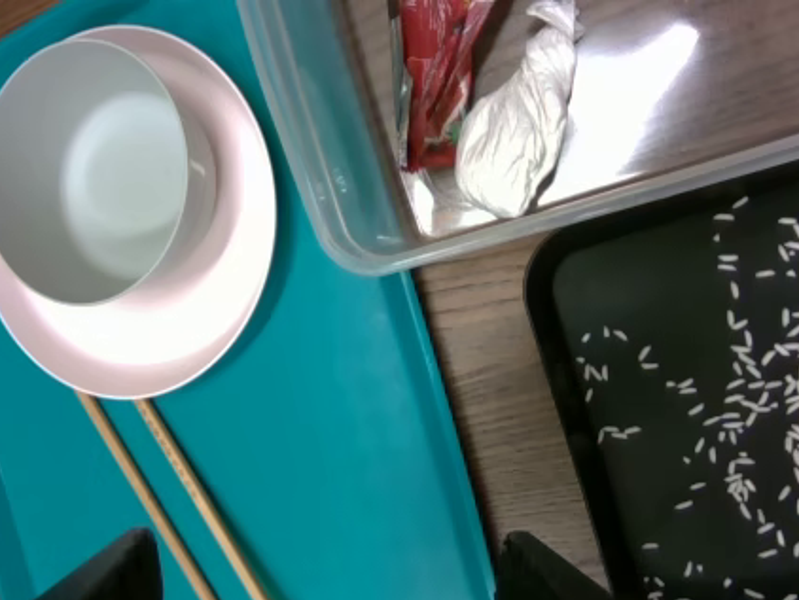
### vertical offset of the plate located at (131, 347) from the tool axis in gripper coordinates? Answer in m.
Down by 0.071 metres.

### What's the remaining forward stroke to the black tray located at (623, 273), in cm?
16.8 centimetres.

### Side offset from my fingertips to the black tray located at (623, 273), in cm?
Right by 12.1 centimetres.

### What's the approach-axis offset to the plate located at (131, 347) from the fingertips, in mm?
227 millimetres.

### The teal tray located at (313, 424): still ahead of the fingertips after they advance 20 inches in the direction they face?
No.

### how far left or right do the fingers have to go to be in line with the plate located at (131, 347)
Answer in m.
Left by 0.106 metres.

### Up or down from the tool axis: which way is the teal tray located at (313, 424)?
Down.

